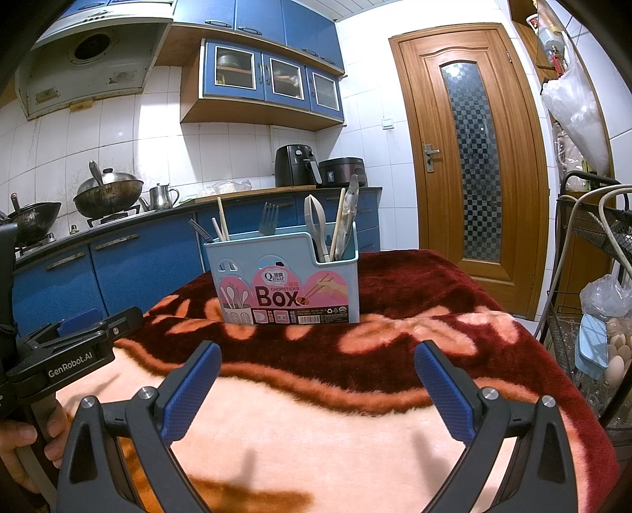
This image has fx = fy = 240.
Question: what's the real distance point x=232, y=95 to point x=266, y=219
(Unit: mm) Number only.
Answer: 1030

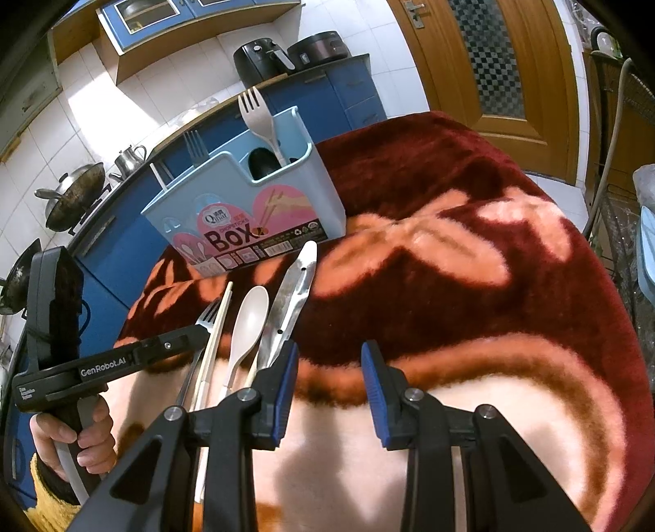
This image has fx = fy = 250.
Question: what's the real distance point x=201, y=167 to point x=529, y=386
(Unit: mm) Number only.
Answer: 251

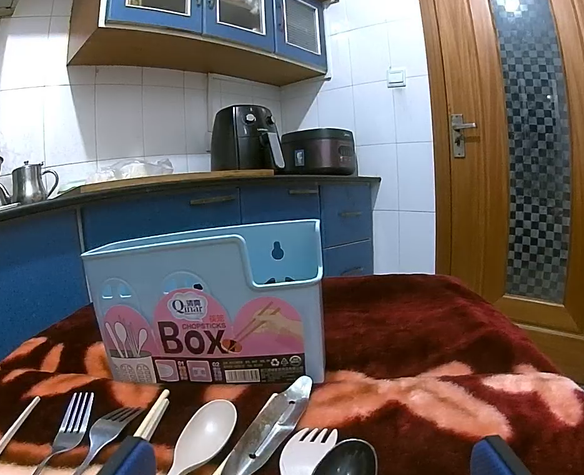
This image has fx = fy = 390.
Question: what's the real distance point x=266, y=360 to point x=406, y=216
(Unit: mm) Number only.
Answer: 1419

